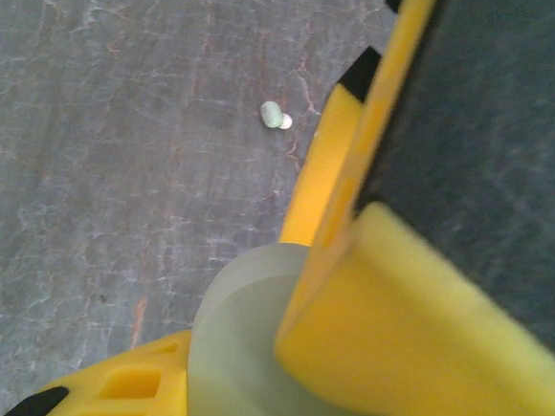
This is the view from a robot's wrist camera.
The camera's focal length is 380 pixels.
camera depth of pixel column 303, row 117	0.316m
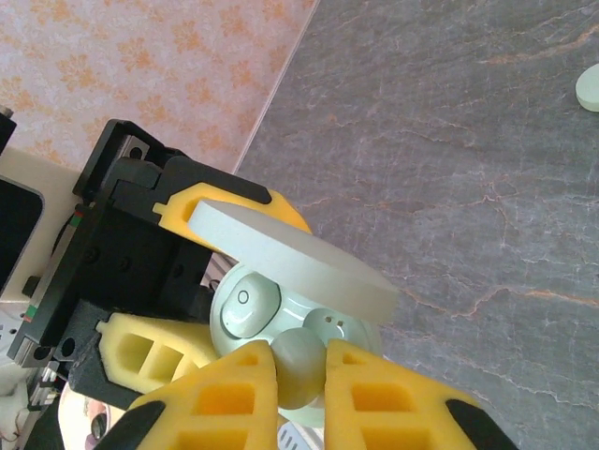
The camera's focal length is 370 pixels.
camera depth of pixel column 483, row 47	0.427m
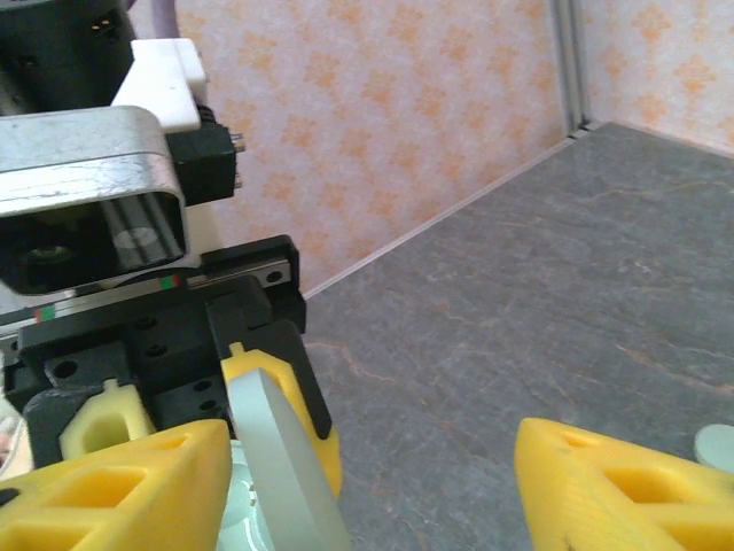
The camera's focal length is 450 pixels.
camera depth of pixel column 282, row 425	0.101m
